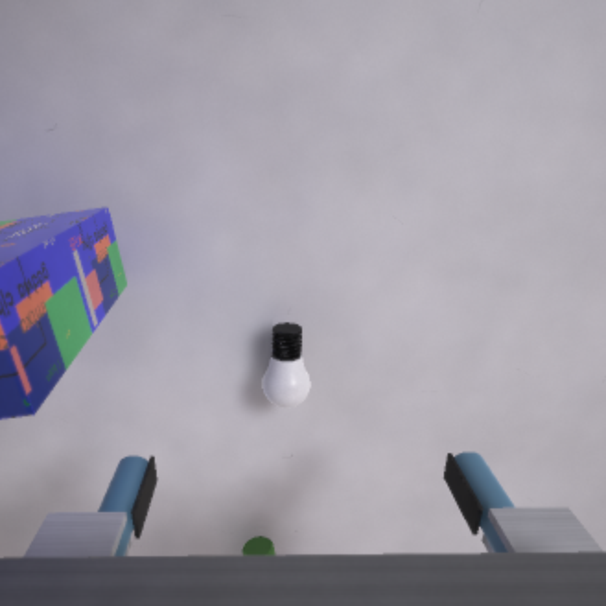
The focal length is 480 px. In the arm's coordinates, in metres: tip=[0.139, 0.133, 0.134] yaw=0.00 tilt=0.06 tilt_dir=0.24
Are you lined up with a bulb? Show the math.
Bulb: pixel (286, 367)
Where the gripper would land: (287, 405)
Offset right in the image: about 0.000 m
Offset up in the image: about 0.016 m
Image right, in the arm's axes = (cos(yaw), sin(yaw)) = (cos(0.00), sin(0.00)) = (1.000, 0.000)
Image up, in the arm's axes = (-sin(yaw), cos(yaw)) = (0.000, 1.000)
Move = offset right * image right + offset up * image up = 0.000 * (1.000, 0.000) + 0.016 * (0.000, 1.000) = (0.000, 0.016) m
Goal = tip + move = (0.139, 0.133) + (0.000, 0.016) = (0.139, 0.149) m
Distance to move = sqrt(0.000^2 + 0.016^2) = 0.016 m
Lined up (within 0.02 m)? 0.016 < 0.02, so yes
